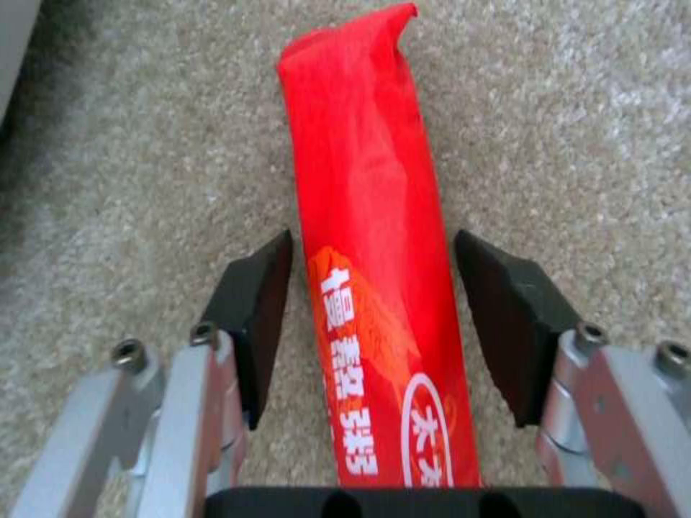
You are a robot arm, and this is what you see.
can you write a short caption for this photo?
a gripper reaches for a bright red packet on the carpet.
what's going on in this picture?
a robot gripper with black fingertips is open around a long red package with white writing, lying on a beige carpet.
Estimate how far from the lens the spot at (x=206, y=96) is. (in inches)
approximately 5.7 inches
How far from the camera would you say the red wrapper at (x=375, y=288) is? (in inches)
approximately 4.0 inches
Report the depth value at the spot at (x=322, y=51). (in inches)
approximately 4.7 inches
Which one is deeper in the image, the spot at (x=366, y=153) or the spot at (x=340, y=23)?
the spot at (x=340, y=23)
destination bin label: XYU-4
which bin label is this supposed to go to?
it should go to the bin labeled XYU-4.
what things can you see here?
red package, gripper fingers, carpet
